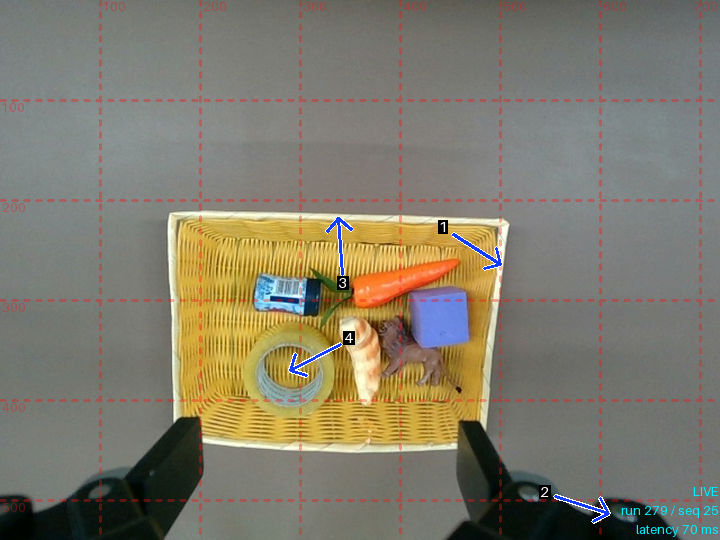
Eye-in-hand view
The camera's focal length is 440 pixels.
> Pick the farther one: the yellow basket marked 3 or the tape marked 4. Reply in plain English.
Of the two, the yellow basket marked 3 and the tape marked 4, the farther is the tape.
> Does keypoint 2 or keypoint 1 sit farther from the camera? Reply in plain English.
Seen from the camera, of keypoint 2 and keypoint 1 the further one is keypoint 1.
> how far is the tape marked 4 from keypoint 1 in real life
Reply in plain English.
A straight line from keypoint 1 to the tape marked 4 would be 294 mm long.
